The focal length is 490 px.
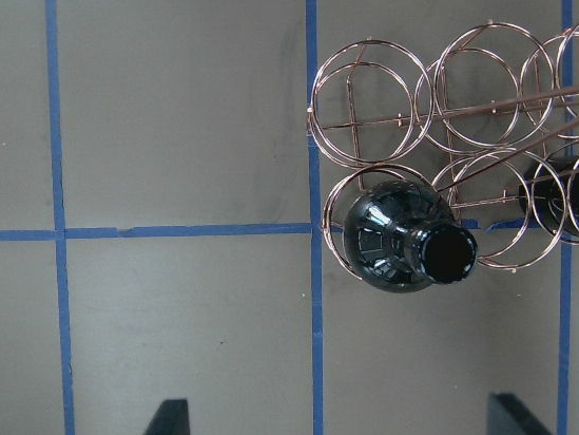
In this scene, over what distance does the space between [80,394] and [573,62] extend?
56.7cm

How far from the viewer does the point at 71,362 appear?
47.9cm

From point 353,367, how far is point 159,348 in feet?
0.620

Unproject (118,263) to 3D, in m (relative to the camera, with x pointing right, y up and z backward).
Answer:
(-0.164, -0.044, -0.472)

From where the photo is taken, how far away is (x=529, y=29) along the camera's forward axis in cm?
44.7

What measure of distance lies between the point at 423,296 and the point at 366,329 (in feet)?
0.208

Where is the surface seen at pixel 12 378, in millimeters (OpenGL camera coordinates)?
(-272, -158, -481)

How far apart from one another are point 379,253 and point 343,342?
0.209 meters

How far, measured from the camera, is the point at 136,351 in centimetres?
47.6

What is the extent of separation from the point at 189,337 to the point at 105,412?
0.368ft

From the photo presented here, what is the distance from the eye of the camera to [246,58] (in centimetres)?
45.7

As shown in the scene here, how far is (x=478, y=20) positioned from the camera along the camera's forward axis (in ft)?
1.470

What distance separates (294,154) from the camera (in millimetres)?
461

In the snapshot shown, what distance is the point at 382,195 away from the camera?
302 mm

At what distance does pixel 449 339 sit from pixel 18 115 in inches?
18.22

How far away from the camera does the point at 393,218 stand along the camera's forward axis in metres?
0.282

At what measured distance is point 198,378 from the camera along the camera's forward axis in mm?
475

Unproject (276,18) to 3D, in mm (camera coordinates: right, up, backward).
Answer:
(-12, 184, -454)
